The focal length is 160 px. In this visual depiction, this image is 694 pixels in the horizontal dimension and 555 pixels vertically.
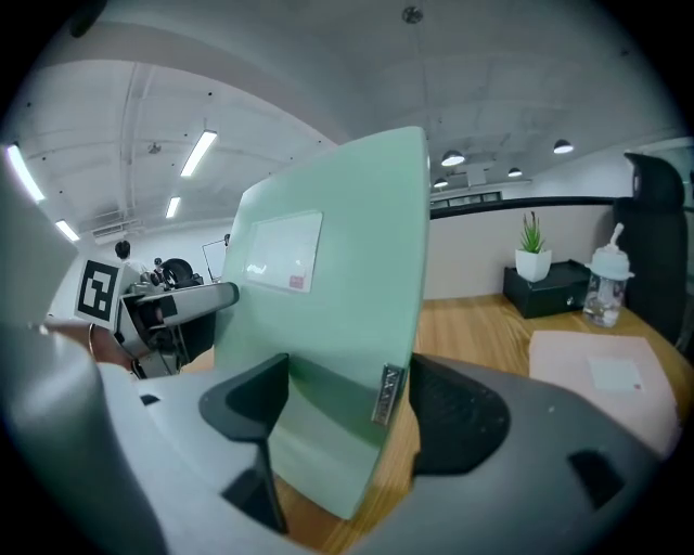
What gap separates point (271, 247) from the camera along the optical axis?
11.0cm

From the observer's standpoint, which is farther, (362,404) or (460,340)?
(460,340)

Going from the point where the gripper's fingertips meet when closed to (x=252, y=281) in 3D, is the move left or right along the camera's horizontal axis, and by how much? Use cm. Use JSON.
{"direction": "left", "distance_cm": 6.6}

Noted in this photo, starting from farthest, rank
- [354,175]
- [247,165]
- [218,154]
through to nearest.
1. [247,165]
2. [218,154]
3. [354,175]

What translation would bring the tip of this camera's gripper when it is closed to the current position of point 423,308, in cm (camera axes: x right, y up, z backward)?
(22.3, -4.5, -32.2)

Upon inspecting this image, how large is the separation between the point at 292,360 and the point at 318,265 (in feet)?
0.205

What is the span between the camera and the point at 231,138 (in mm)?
2133

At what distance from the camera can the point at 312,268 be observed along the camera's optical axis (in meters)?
0.094

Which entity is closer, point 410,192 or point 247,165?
point 410,192

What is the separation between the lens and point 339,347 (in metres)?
0.079

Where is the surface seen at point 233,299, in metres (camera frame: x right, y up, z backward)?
(-0.097, -0.023, -0.123)

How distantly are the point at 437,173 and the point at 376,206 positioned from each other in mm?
6115

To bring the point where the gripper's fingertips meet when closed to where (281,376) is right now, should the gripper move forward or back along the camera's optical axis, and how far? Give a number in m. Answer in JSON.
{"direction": "back", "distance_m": 0.033}

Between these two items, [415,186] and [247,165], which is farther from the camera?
[247,165]

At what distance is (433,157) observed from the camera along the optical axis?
3.705 meters

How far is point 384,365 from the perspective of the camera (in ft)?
0.220

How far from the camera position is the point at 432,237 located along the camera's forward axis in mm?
415

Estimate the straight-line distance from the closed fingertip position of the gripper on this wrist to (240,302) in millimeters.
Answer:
90

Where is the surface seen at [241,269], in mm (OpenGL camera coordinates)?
(-89, 3, -124)

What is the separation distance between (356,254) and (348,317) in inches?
1.25

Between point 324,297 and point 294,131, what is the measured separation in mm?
4097

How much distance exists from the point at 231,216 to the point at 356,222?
6.111 meters

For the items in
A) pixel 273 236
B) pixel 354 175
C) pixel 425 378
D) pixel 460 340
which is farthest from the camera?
pixel 460 340

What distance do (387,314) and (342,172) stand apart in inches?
3.42

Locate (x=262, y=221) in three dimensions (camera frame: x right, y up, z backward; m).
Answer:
(-0.066, 0.041, -0.118)

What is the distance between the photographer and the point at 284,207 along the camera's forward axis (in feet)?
0.357

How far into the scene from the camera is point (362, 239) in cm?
8.1
